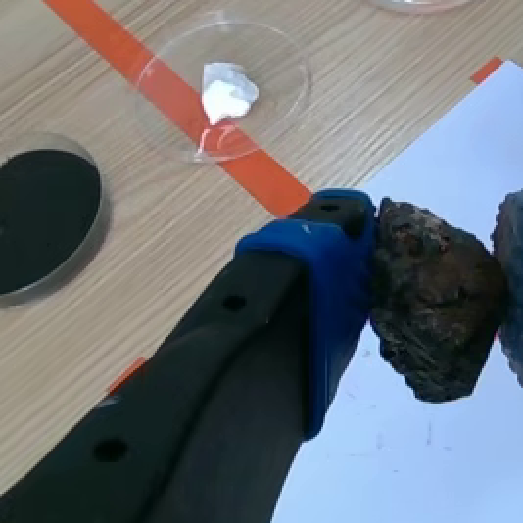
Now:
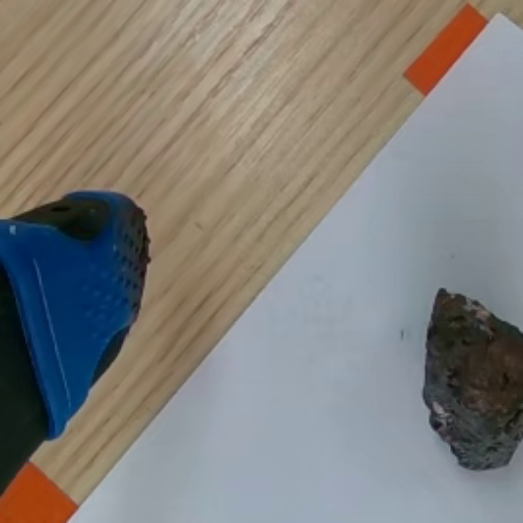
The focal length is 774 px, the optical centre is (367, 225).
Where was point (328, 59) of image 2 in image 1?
[440, 73]
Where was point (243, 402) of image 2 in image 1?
[399, 179]
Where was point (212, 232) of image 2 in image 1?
[391, 126]
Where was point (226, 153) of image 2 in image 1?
[399, 101]
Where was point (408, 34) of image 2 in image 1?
[472, 66]
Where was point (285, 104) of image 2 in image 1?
[422, 87]
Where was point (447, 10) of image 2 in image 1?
[487, 59]
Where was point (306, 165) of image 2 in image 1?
[429, 106]
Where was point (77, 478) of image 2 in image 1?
hidden
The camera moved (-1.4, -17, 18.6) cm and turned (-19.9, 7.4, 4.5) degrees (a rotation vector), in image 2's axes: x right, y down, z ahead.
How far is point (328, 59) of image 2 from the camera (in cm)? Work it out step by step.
Same point in image 1: (440, 73)
Lens distortion: small
Corrected for the turn = (440, 73) rotated by (19.9, -7.4, -4.5) degrees = (317, -241)
Shift in y = -241 − 59 = -300 px
Pixels from centre = -241 − 225 = -466 px
Depth = (focal length × move down − pixels from centre × move ahead) / shift = (774 × (-17) − (-466) × 18.6) / (-300) = (-13158 − (-8667.6)) / (-300) = -4490.4 / (-300) = 15.0 cm
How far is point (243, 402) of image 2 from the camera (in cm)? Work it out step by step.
Same point in image 1: (399, 179)
Lens distortion: small
Corrected for the turn = (399, 179) rotated by (19.9, -7.4, -4.5) degrees = (281, -108)
Shift in y = -108 − 402 = -510 px
Pixels from centre = -108 − 225 = -333 px
Depth = (focal length × move down − pixels from centre × move ahead) / shift = (774 × (-17) − (-333) × 18.6) / (-510) = (-13158 − (-6193.8)) / (-510) = -6964.2 / (-510) = 13.7 cm
